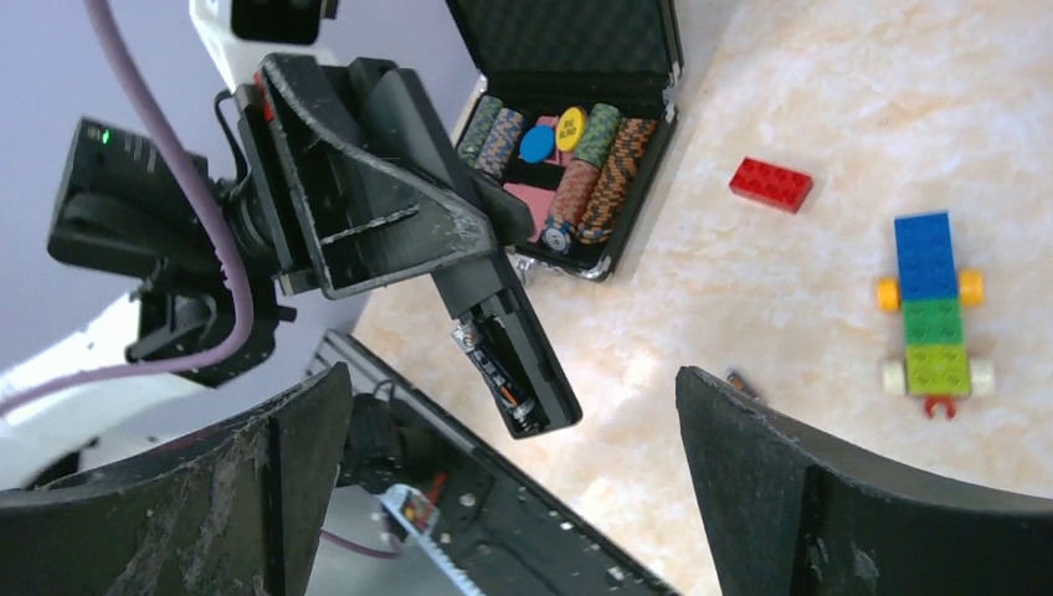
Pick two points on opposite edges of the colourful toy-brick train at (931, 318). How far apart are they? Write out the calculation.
Physical size ≈ 13.5 cm
Endpoints: (920, 214), (941, 405)
Apparent size = sqrt((941 - 920)^2 + (405 - 214)^2) = 192 px
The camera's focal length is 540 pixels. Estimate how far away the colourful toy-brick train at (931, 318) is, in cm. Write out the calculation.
Distance = focal length * physical size / apparent size = 540 * 13.5 / 192 = 38.0 cm
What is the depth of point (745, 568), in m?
0.102
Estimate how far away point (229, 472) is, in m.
0.086
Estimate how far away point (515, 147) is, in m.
0.679
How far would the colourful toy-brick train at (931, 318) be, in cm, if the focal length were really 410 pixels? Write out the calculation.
Distance = focal length * physical size / apparent size = 410 * 13.5 / 192 = 28.8 cm
